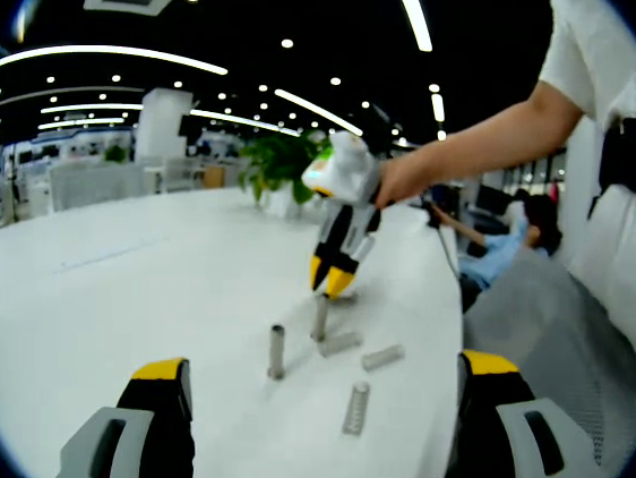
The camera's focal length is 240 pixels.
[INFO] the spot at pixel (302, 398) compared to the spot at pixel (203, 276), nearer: the spot at pixel (302, 398)
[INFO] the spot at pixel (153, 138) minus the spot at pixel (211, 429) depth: 3979 mm
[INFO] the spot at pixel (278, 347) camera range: 182 mm
